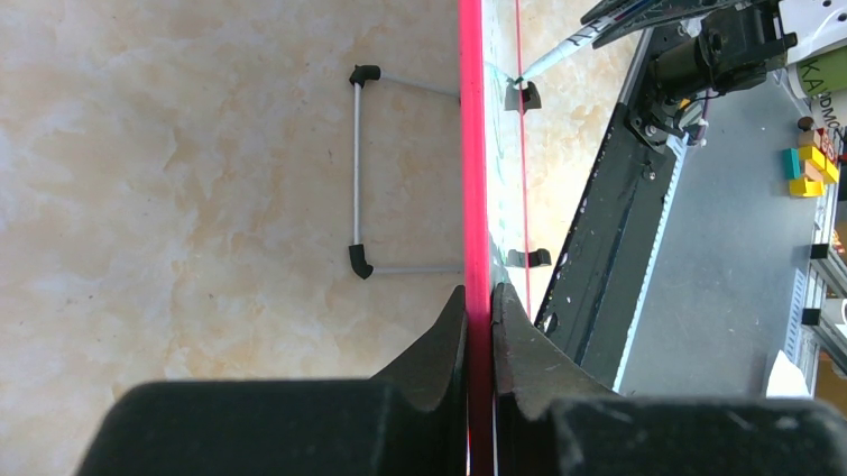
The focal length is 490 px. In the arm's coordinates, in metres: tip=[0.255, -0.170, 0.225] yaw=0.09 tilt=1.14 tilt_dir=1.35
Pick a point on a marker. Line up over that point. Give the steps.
Marker: at (582, 37)
Where the gripper would land: (306, 307)
Offset right in the picture ≈ 0.121 m
Offset up in the picture ≈ 0.167 m
Picture right, in the arm's axes = (cos(yaw), sin(yaw)) = (cos(0.09), sin(0.09)) = (0.996, 0.090)
Picture up, in the arm's axes = (-sin(yaw), cos(yaw)) = (-0.090, 0.996)
Move = offset right × picture right + offset up × picture up = 0.121 × (0.996, 0.090) + 0.167 × (-0.090, 0.996) = (0.105, 0.177) m
New position = tip + move = (0.255, -0.170) + (0.105, 0.177) = (0.360, 0.007) m
Distance to move = √(0.105² + 0.177²) = 0.206 m
Lined up to begin with (within 0.02 m)? 0.206 ≥ 0.02, so no
